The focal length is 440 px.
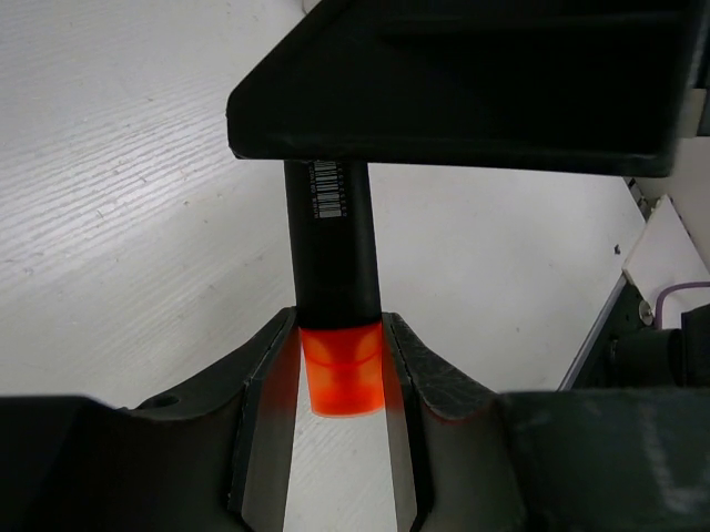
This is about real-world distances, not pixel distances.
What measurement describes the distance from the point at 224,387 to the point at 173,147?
0.696 feet

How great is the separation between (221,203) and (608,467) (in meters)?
0.258

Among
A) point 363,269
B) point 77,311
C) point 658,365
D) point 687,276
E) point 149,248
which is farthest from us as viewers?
point 687,276

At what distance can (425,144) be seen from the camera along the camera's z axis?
82 millimetres

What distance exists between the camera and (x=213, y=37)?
28.0cm

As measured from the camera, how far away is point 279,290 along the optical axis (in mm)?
272

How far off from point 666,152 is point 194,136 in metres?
0.249

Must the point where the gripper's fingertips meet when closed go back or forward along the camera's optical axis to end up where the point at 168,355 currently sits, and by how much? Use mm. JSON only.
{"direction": "forward", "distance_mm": 81}

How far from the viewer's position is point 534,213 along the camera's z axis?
435mm

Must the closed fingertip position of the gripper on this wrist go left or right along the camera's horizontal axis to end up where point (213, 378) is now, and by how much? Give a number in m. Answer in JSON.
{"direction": "left", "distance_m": 0.022}

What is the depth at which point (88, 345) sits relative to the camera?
212 millimetres

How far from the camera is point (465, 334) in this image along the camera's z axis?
1.156 ft

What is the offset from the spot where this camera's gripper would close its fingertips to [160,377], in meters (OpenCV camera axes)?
(-0.098, 0.039, 0.077)

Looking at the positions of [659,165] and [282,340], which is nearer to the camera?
[659,165]

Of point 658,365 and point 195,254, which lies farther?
point 658,365

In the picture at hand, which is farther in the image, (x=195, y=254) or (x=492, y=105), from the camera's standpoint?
(x=195, y=254)

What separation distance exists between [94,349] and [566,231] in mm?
439

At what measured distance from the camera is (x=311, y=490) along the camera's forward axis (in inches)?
3.12

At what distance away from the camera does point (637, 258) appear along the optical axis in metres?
0.529

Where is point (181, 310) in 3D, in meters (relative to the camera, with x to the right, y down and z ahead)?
(-0.097, 0.021, 0.238)

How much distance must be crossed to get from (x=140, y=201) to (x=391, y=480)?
0.247m

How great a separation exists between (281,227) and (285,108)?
197 millimetres

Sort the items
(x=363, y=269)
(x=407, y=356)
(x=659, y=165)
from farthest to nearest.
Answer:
(x=363, y=269) > (x=407, y=356) > (x=659, y=165)

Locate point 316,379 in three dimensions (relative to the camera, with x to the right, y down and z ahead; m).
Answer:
(-0.008, 0.021, 0.087)

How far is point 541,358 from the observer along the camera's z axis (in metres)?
0.398

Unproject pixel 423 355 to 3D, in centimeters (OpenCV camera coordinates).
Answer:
(1.5, 1.9, 10.2)

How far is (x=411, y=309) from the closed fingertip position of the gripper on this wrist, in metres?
0.183
